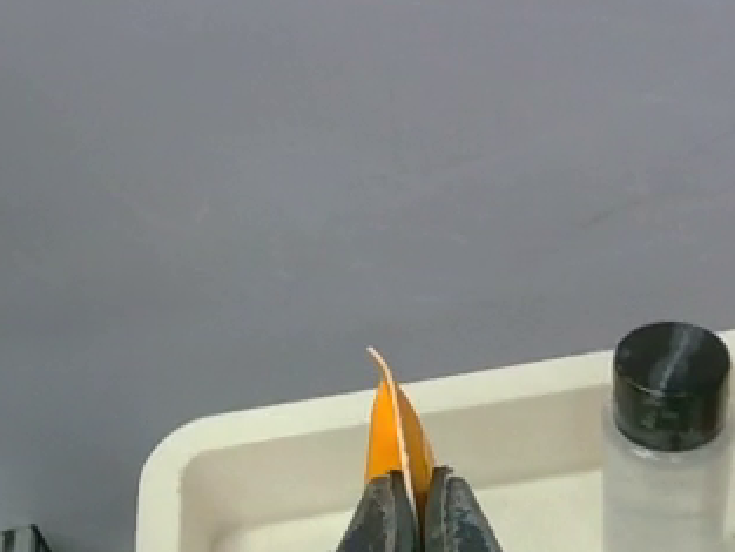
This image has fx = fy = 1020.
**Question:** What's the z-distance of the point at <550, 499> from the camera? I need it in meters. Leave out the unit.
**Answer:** 0.338

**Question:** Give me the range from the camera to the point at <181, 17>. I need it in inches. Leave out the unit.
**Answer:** 20.7

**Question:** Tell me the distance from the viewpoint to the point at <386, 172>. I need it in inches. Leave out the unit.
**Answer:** 23.4

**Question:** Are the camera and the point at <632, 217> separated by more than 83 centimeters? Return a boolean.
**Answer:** False

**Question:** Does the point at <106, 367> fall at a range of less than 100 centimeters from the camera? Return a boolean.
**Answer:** True

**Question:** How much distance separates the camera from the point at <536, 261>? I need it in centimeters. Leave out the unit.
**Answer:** 64.9

